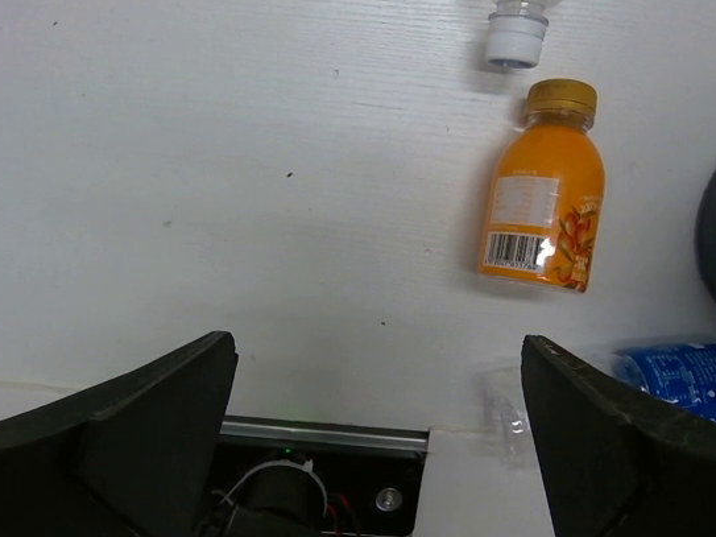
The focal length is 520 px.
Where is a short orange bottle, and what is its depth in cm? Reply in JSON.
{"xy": [545, 197], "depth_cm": 27.2}
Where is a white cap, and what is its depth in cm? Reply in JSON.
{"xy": [516, 36], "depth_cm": 26.9}
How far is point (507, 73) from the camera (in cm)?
31.6
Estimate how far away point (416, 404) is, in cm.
37.2
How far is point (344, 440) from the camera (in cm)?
37.5
